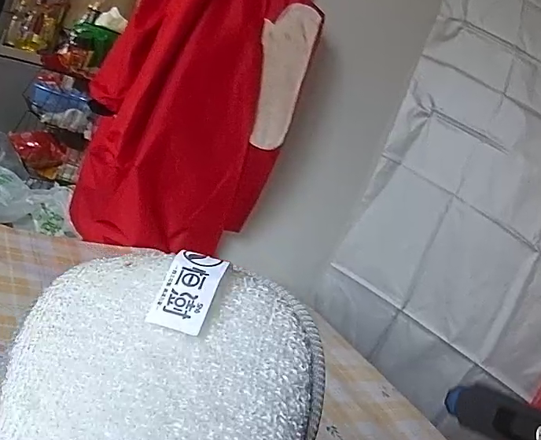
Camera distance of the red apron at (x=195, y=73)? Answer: 80.2 cm
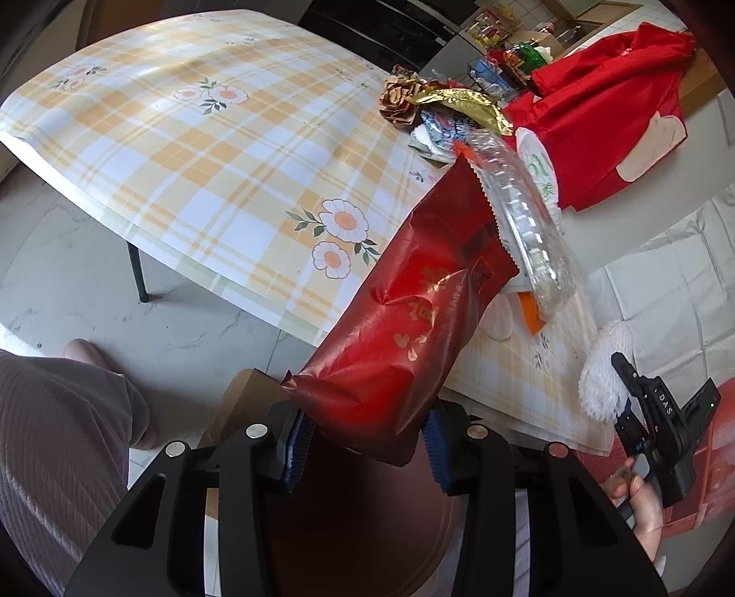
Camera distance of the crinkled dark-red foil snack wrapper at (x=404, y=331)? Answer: 8.6 cm
